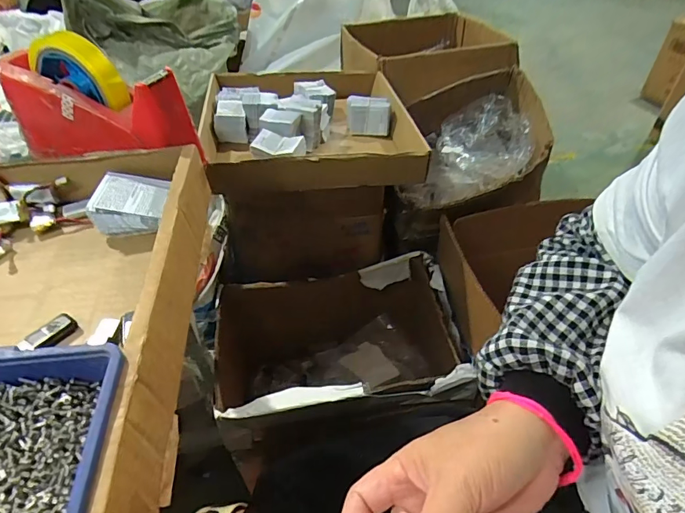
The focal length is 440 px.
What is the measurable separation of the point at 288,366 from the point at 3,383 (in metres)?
0.823

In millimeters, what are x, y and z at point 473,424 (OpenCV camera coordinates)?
(73, 94, 246)

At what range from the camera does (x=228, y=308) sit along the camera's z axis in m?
0.878

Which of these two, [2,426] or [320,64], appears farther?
[320,64]

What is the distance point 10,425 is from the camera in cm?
23.2

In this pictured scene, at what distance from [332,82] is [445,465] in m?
0.827

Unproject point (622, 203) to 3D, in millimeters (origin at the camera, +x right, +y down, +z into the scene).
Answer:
(190, -36, 298)

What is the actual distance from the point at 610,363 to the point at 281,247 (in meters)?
0.694

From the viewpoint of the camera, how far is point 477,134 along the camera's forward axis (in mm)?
890

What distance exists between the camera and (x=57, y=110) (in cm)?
42.3

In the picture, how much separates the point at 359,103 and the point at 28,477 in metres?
0.761

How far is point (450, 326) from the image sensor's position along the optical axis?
32.42 inches

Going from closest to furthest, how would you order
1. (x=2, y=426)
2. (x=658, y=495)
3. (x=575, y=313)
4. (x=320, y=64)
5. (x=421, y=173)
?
1. (x=658, y=495)
2. (x=2, y=426)
3. (x=575, y=313)
4. (x=421, y=173)
5. (x=320, y=64)

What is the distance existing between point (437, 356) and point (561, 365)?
2.125 feet

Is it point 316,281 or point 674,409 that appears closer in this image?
point 674,409

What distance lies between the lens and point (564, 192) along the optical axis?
5.633 ft

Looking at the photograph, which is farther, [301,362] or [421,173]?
[301,362]

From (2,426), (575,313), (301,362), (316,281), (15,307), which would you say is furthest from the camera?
(301,362)

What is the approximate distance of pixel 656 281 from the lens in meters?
0.228

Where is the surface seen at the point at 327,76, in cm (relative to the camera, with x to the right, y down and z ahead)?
(-3.2, -37.3, 90.8)

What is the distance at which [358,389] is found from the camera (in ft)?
2.287

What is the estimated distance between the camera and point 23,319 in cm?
34.1

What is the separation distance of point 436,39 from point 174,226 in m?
1.103
